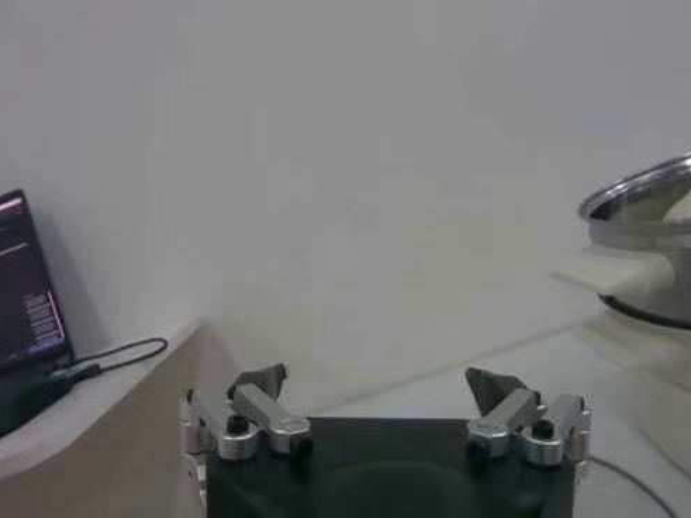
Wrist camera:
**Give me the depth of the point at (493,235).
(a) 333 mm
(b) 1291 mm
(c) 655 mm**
c

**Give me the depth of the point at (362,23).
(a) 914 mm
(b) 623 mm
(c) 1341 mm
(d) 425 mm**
b

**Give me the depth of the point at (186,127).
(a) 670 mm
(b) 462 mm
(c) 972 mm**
a

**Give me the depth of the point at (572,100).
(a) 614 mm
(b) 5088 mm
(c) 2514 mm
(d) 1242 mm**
a

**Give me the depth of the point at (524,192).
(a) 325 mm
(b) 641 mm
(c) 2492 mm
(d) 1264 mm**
b

